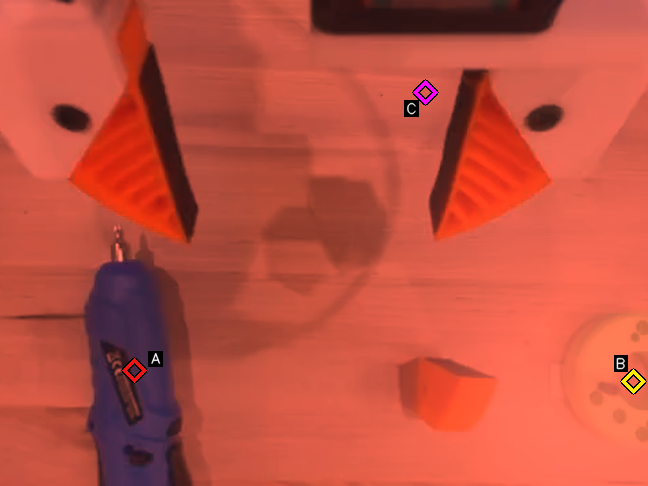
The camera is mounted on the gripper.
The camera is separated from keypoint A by 28.5 cm.
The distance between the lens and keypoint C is 36.0 cm.
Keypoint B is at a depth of 34.3 cm.
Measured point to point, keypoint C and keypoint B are 25.0 cm apart.
